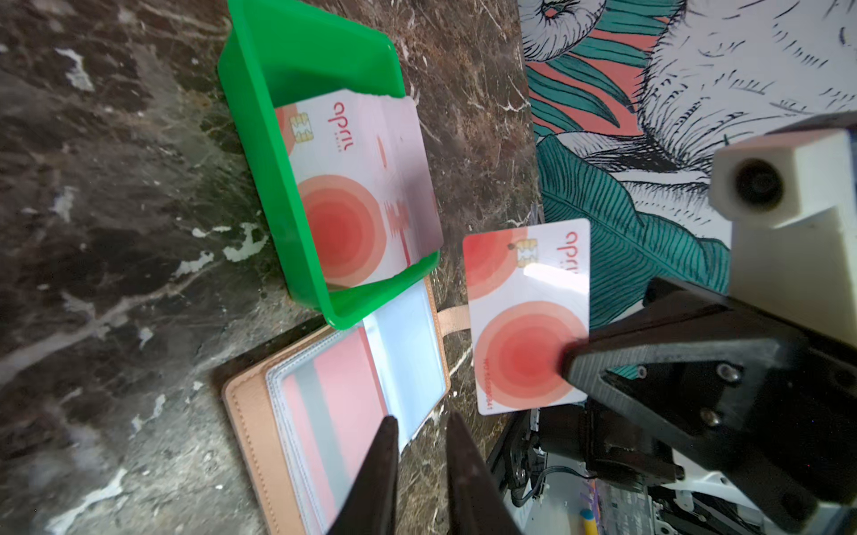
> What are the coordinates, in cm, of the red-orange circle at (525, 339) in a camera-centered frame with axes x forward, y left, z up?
13.0, -4.6, -3.2
